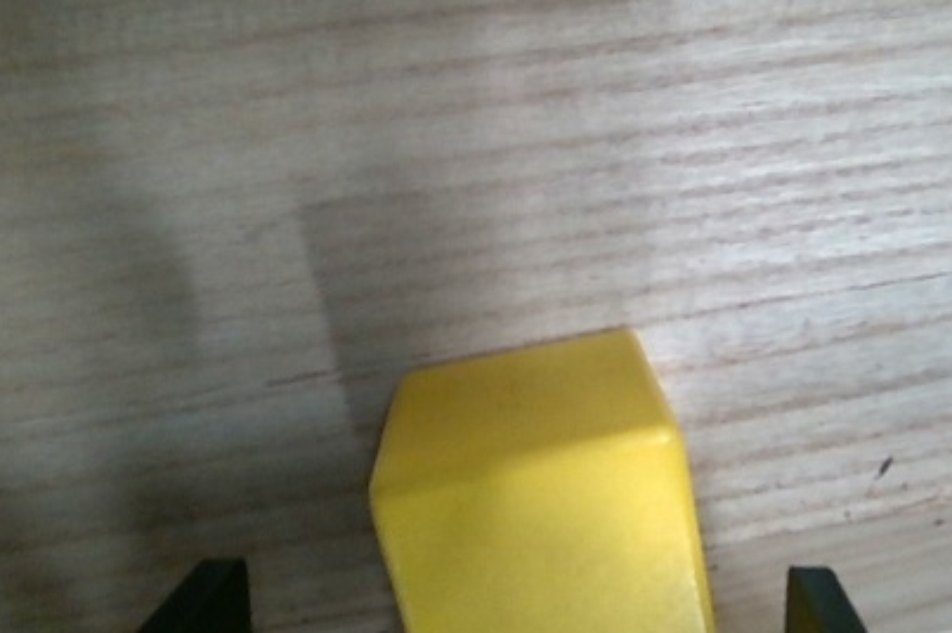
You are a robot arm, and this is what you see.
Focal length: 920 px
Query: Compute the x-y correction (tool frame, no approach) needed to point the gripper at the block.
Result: right by 2 millimetres / up by 29 millimetres
